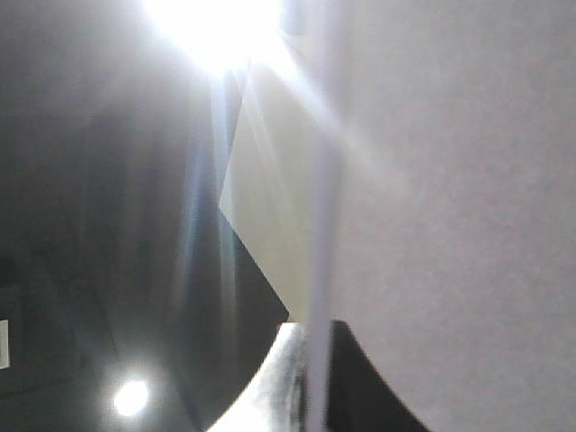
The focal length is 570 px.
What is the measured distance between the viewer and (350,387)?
9.2 centimetres

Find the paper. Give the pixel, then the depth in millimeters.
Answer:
[495, 218], 412 millimeters

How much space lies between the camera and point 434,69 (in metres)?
0.470

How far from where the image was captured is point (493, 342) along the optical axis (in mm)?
418

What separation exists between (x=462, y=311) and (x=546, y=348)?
98mm

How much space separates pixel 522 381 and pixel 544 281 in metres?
0.077

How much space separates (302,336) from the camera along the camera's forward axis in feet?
0.350

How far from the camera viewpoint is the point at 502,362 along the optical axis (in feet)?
1.337

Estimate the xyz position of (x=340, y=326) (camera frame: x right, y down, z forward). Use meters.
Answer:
(0.010, 0.022, 0.111)

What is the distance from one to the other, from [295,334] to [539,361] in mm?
311

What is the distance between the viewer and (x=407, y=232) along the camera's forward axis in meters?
0.519

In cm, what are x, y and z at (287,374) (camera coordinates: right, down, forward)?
(0.0, 2.6, 9.2)

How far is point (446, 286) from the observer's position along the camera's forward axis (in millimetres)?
475

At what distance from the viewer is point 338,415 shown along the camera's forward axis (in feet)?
0.269

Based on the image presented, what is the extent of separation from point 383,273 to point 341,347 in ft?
1.502
